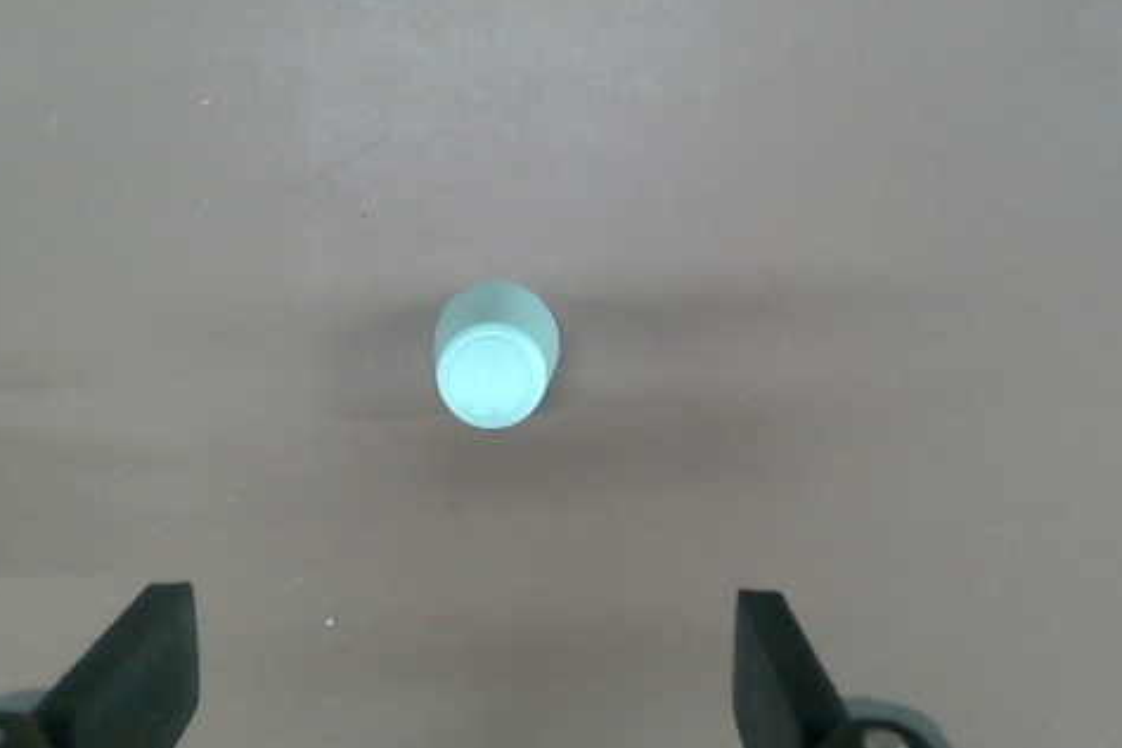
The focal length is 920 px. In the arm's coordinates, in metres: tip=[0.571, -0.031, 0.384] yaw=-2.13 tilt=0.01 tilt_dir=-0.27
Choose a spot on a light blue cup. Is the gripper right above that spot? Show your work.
Light blue cup: at (495, 332)
Where the gripper would land: (510, 331)
Error right in the picture ≈ -0.007 m
Error up in the picture ≈ 0.000 m
Picture right, in the arm's axes = (cos(yaw), sin(yaw)) = (cos(-2.13), sin(-2.13)) = (-0.531, -0.848)
Picture up, in the arm's axes = (-sin(yaw), cos(yaw)) = (0.848, -0.531)
Move = error right × picture right + error up × picture up = -0.007 × (-0.531, -0.848) + 0.000 × (0.848, -0.531) = (0.004, 0.006) m
Target = tip + move = (0.571, -0.031) + (0.004, 0.006) = (0.575, -0.025) m
Distance to move = √(0.004² + 0.006²) = 0.007 m
Lined up (within 0.02 m)? 0.007 < 0.02, so yes
